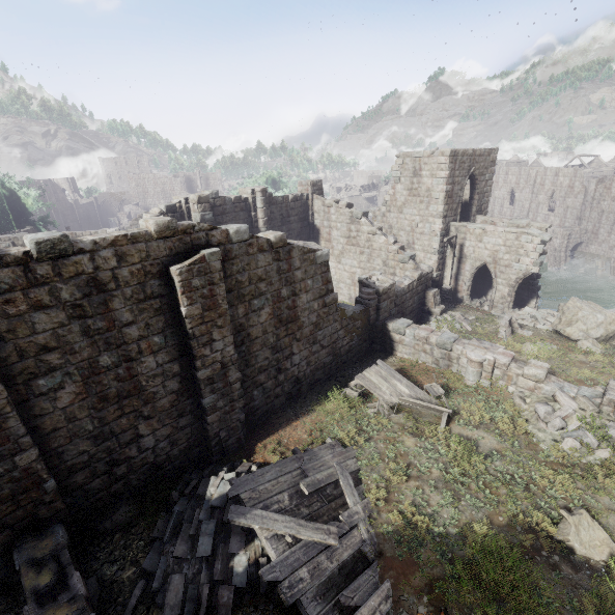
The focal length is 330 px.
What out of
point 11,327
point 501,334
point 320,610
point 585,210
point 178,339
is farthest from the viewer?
point 585,210

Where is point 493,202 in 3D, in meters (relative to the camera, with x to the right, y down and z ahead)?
(32.35, -18.17, 57.35)

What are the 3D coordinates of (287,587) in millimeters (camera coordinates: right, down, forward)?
(-376, 5414, 6292)

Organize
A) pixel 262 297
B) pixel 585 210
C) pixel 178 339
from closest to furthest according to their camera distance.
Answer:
pixel 178 339 → pixel 262 297 → pixel 585 210

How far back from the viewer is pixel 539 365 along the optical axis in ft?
39.9

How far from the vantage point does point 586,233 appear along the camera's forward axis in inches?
1596

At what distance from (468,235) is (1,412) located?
78.2ft

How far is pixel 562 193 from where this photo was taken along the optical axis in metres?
43.6

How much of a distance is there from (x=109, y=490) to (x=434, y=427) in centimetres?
996

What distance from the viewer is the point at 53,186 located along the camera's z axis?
2625 inches

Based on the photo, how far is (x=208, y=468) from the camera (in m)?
10.1

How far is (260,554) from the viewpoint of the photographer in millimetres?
7570

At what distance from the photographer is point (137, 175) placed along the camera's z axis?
76.5m

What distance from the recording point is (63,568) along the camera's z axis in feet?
22.2

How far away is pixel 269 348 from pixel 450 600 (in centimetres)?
817

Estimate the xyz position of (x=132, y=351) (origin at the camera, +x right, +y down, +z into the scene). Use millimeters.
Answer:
(-4410, 1109, 8467)

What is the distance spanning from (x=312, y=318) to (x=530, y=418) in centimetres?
844

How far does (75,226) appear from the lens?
7136 centimetres

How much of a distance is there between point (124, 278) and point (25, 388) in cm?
302

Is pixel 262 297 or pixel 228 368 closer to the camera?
pixel 228 368

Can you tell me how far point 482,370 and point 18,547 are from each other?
14.8 metres

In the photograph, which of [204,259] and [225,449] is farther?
[225,449]

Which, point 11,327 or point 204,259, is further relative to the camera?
point 204,259
